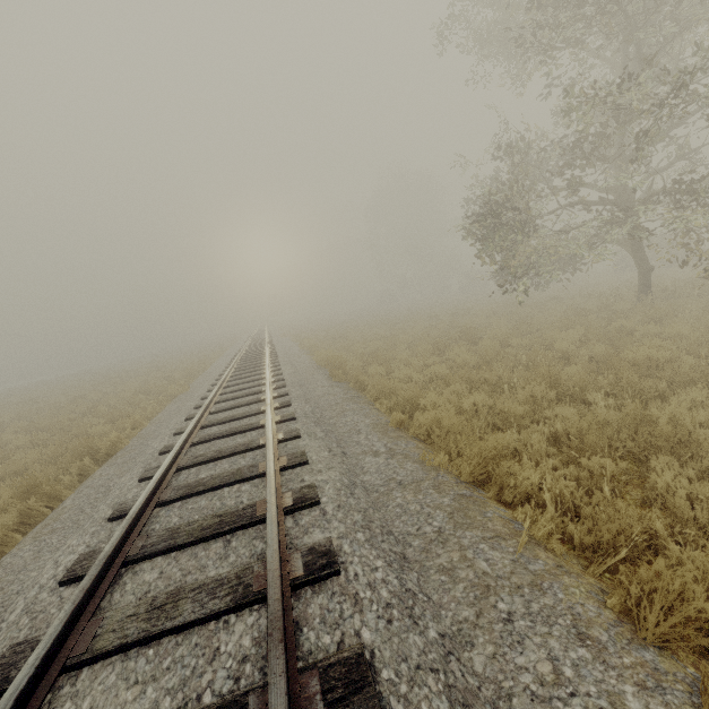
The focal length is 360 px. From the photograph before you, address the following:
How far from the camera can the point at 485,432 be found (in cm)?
615

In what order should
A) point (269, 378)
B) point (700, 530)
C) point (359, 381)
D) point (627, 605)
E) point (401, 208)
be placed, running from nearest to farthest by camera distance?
point (627, 605)
point (700, 530)
point (359, 381)
point (269, 378)
point (401, 208)

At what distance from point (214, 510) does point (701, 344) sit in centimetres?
1061

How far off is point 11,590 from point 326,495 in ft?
10.9

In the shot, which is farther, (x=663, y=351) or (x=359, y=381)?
(x=359, y=381)

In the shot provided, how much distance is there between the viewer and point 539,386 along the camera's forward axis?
6748mm

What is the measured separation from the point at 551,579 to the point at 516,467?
5.45ft

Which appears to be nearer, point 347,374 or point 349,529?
point 349,529

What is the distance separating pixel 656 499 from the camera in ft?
12.4

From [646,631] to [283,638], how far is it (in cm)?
221

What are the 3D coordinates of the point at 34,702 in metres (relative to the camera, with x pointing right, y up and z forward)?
(-1.94, -2.11, 2.19)

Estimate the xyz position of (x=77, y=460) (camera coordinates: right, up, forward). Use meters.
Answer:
(-5.72, -2.19, 7.45)

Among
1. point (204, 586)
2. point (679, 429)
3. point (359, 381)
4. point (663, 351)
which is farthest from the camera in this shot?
point (359, 381)

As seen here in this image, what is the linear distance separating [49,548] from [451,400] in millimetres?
6215

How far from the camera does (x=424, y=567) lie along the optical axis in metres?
2.95

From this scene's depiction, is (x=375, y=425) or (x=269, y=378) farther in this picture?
(x=269, y=378)

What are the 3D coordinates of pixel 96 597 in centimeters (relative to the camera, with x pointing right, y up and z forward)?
(-214, -202, 300)

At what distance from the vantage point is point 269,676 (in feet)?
6.26

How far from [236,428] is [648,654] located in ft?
20.8

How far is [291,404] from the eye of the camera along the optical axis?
803cm

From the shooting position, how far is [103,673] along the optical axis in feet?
7.83
